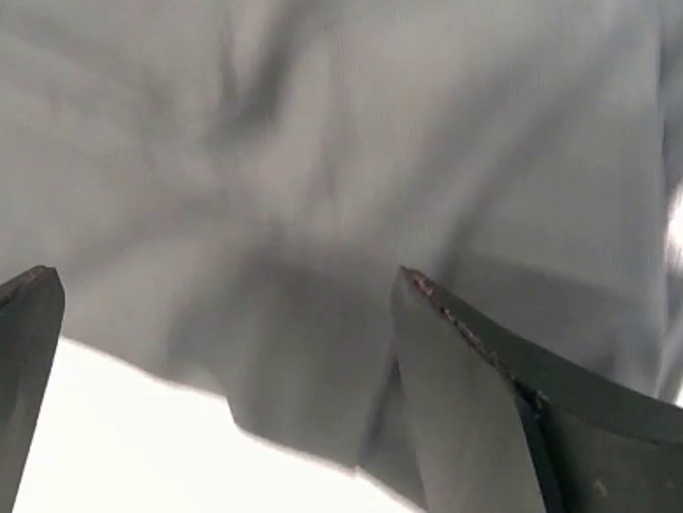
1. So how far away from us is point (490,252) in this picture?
22.2 cm
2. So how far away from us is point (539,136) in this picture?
20.9 cm
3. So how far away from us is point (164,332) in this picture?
26.4 cm
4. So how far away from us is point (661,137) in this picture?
20.0 cm
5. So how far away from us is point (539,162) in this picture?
21.1 cm
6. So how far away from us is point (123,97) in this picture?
24.4 cm
